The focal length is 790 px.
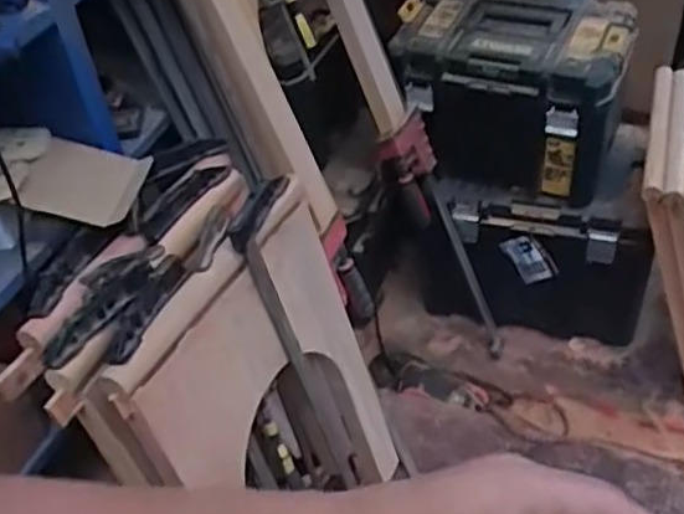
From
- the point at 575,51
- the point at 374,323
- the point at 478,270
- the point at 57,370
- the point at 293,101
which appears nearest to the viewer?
the point at 57,370

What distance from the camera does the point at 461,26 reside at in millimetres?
1513

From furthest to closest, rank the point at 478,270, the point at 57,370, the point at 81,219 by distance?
the point at 478,270 → the point at 81,219 → the point at 57,370

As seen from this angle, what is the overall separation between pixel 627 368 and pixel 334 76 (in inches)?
34.85

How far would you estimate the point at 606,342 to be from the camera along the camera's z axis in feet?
5.705

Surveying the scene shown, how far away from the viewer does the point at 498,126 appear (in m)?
1.544

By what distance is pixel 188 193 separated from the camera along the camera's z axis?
103.3 centimetres

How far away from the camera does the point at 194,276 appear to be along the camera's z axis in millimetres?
925

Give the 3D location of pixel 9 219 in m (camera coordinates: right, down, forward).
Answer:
(-0.416, -0.048, 1.010)

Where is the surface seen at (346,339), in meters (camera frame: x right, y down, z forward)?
(0.008, 0.130, 1.249)

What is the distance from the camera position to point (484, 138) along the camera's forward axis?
1588 millimetres

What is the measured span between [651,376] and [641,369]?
0.99 inches

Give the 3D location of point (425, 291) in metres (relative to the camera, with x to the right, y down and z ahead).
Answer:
(0.196, 0.080, 1.859)

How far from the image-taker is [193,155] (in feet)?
3.632

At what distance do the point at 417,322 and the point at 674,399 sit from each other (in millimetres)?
593

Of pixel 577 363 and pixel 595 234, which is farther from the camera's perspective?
pixel 577 363

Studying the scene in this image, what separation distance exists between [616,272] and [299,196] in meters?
0.826

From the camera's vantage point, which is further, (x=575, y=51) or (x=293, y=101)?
(x=293, y=101)

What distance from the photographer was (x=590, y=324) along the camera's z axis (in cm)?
172.0

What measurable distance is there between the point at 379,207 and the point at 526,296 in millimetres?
372

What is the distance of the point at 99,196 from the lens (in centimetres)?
92.8

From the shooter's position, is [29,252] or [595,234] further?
[595,234]

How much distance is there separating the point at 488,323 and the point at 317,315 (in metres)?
0.734
